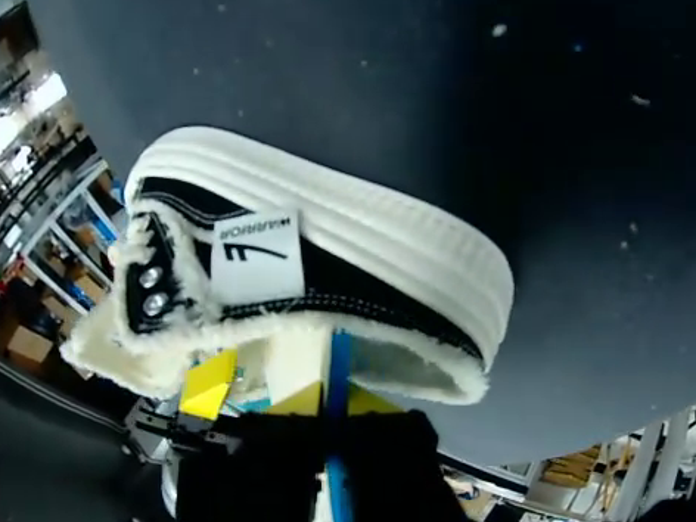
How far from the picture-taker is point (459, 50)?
64 millimetres

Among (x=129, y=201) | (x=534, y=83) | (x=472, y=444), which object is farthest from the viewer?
(x=472, y=444)

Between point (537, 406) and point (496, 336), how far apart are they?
0.144 meters

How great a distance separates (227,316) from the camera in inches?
3.79

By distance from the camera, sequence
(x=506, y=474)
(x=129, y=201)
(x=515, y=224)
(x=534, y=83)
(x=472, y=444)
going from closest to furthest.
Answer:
(x=534, y=83)
(x=515, y=224)
(x=129, y=201)
(x=472, y=444)
(x=506, y=474)

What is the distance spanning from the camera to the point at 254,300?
102mm

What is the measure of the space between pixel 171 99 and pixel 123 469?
497.8 centimetres

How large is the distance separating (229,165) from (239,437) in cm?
11.5

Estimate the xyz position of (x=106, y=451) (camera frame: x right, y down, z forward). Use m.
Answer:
(-3.213, 2.611, 2.611)

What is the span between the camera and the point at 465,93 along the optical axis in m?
0.073

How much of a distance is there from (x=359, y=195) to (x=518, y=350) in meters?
0.121

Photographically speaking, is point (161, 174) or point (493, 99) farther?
point (161, 174)

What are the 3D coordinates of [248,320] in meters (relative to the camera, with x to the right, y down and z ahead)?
(-0.032, 0.019, 0.095)

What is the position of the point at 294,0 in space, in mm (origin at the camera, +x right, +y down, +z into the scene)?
(-15, -82, 71)

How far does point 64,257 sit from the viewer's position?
1.934 metres

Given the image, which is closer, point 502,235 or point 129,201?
point 502,235

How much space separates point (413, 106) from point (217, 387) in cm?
17.2

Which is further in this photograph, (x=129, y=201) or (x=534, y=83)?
(x=129, y=201)

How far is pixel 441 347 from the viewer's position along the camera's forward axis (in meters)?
0.092

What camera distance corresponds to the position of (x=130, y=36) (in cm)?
11.1

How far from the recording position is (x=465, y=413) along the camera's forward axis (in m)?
0.282

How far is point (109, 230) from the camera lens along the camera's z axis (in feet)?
6.826

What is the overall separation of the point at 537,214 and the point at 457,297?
0.128 feet
